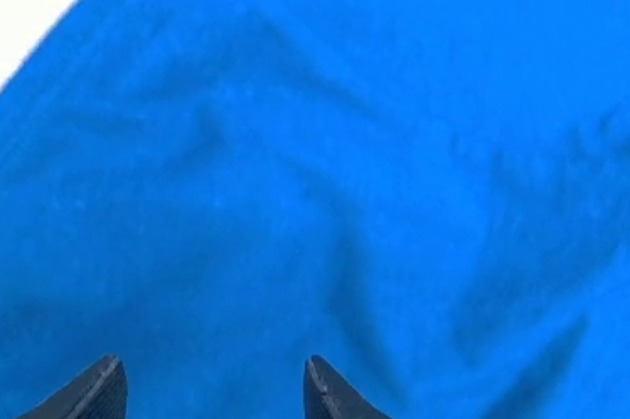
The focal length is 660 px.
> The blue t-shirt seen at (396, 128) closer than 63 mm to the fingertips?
No
